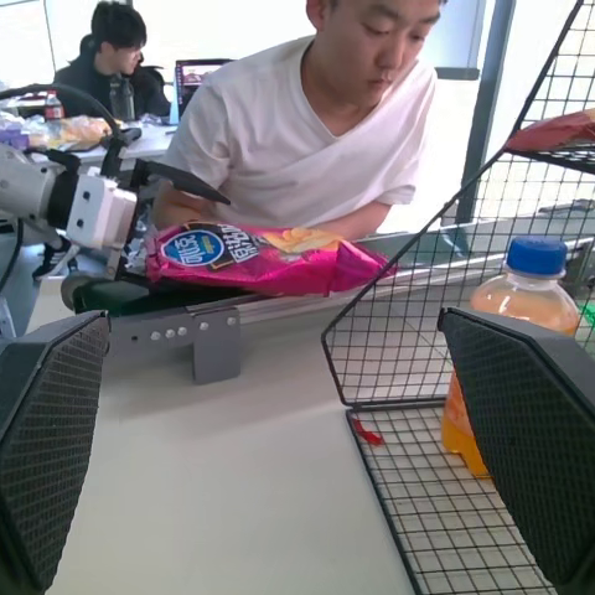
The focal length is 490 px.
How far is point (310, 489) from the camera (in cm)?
31.8
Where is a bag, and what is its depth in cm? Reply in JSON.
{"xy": [258, 254], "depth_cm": 40.8}
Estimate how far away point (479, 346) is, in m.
0.09
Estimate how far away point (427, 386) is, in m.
0.41
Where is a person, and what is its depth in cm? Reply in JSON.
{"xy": [325, 113], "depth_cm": 79.2}
